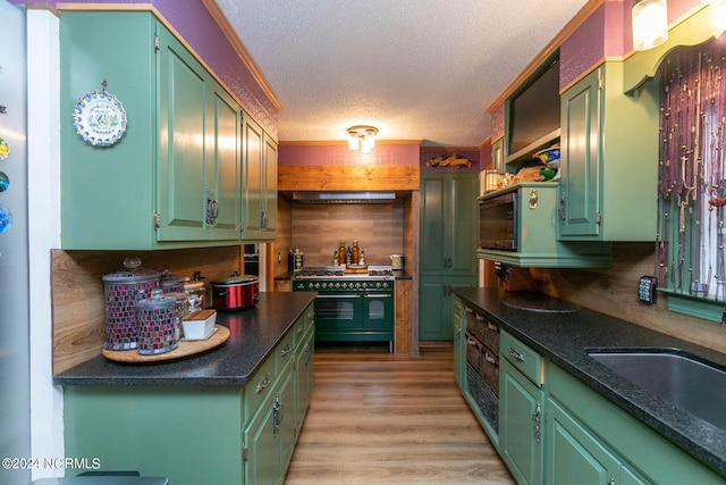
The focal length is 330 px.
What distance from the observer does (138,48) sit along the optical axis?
1127 mm

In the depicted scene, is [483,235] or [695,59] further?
[483,235]

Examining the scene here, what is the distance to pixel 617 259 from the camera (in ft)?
6.18

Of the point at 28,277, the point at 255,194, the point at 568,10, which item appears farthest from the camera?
the point at 255,194

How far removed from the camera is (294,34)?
182 centimetres

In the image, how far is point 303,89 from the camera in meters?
2.45

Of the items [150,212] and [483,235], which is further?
[483,235]

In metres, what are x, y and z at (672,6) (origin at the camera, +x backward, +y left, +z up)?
(-1.34, -1.25, 0.96)

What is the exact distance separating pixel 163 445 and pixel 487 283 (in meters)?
3.47

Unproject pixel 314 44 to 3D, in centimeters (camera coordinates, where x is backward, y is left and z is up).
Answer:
(-191, 28, 114)

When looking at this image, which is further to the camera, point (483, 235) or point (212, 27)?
point (483, 235)

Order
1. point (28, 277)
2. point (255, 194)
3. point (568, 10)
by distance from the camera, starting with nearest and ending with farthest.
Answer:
point (28, 277) < point (568, 10) < point (255, 194)

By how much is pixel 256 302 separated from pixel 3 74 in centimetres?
168

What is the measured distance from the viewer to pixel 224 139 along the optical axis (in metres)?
1.71

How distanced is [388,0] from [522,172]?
137 cm

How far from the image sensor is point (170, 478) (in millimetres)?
1130

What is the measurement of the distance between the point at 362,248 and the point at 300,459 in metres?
2.77

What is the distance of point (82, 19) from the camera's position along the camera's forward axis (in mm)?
1127

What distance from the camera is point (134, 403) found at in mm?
1132

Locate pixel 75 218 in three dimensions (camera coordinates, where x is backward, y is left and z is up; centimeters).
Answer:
(-115, 100, 8)

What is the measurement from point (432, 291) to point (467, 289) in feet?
4.00

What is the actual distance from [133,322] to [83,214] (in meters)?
0.43

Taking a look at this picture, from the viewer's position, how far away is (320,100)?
2.64 meters
